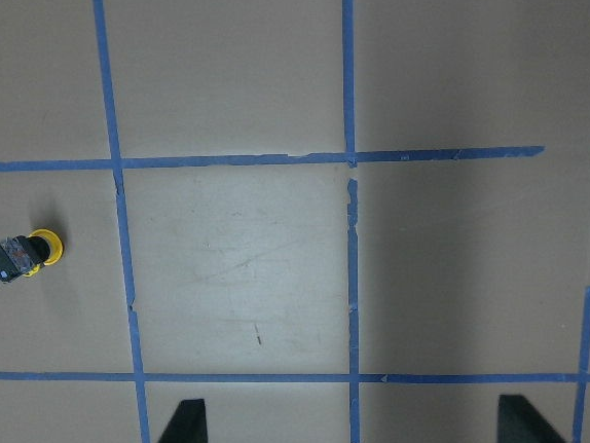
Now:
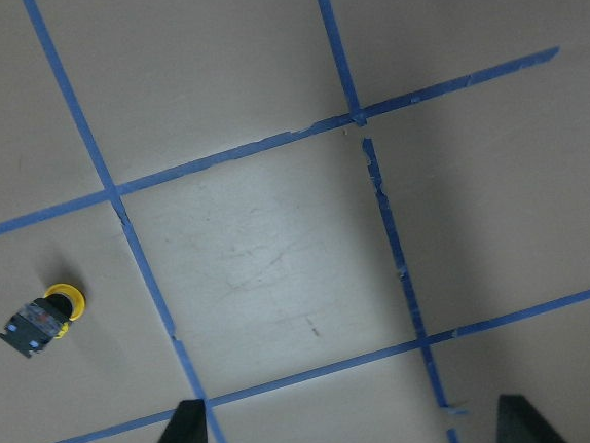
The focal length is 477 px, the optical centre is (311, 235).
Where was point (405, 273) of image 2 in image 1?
[354, 310]
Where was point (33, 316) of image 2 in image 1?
[11, 249]
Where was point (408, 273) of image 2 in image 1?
[357, 311]
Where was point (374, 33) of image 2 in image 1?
[383, 92]
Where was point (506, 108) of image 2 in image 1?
[481, 189]
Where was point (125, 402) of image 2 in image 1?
[70, 354]
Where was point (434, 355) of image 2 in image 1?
[360, 393]
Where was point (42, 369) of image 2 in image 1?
[5, 301]
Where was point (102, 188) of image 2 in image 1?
[109, 157]
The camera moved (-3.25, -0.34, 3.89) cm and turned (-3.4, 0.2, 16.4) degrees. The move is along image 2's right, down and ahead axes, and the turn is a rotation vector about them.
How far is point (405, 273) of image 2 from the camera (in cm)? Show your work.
Same point in image 1: (354, 310)
Lens distortion: small
Corrected for the turn = (354, 310) rotated by (3.4, -0.2, -16.4) degrees = (367, 267)
Shift in x = 367 − 405 = -38 px
Pixels from centre = 367 − 311 = 56 px
Depth = (focal length × move right − pixels from centre × move ahead) / shift = (477 × (-3.25) − 56 × 3.89) / (-38) = (-1550.25 − 217.84) / (-38) = -1768.09 / (-38) = 46.5 cm
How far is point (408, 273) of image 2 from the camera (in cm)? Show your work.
Same point in image 1: (357, 311)
Lens distortion: small
Corrected for the turn = (357, 311) rotated by (3.4, -0.2, -16.4) degrees = (370, 267)
Shift in x = 370 − 408 = -38 px
Pixels from centre = 370 − 311 = 59 px
Depth = (focal length × move right − pixels from centre × move ahead) / shift = (477 × (-3.25) − 59 × 3.89) / (-38) = (-1550.25 − 229.51) / (-38) = -1779.76 / (-38) = 46.8 cm
